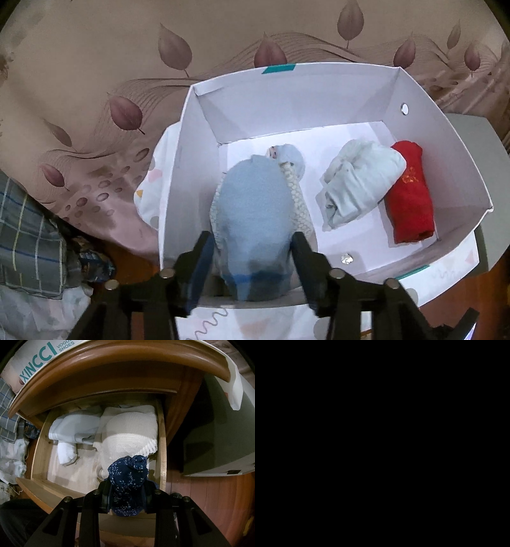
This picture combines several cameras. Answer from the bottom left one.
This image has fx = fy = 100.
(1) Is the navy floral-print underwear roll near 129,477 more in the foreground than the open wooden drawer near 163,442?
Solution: Yep.
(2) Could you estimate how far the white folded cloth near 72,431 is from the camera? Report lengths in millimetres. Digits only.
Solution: 200
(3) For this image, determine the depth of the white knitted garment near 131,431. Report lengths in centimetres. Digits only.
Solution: 18.1
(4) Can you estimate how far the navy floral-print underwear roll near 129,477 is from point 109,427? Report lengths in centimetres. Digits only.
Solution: 13.5
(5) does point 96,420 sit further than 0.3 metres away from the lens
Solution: Nope.
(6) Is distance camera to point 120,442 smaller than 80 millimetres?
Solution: Nope.
